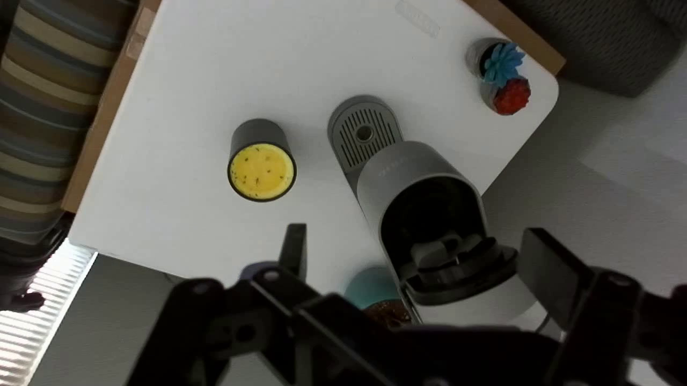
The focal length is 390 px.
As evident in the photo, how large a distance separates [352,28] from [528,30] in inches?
11.80

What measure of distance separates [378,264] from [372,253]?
0.032 m

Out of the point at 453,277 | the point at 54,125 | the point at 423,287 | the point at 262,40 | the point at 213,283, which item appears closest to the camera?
the point at 213,283

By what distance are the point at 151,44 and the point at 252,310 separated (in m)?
0.511

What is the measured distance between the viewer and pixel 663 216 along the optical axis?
0.685m

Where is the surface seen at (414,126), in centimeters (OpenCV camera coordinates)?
(11.6, -11.3, 64.7)

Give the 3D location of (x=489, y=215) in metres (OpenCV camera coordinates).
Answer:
(0.363, 0.051, 0.981)

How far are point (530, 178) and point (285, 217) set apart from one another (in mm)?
595

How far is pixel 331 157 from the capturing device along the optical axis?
0.646 m

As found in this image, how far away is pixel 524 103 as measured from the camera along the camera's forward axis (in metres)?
0.594

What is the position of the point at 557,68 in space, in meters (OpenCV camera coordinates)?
(0.367, -0.217, 0.675)

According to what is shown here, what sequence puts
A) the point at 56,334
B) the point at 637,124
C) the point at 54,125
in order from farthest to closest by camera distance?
the point at 56,334
the point at 637,124
the point at 54,125

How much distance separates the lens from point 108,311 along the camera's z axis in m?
1.047

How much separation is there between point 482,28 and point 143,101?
49.9 centimetres

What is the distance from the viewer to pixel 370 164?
0.426 m

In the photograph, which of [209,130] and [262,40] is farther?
[209,130]

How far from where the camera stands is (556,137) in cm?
91.0

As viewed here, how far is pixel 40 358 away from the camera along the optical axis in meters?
0.893

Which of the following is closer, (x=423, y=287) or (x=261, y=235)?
(x=423, y=287)

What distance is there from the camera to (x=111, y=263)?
116.8cm

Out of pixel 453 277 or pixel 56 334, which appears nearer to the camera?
pixel 453 277

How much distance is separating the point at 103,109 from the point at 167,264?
0.277 m

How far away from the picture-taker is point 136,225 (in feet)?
2.087
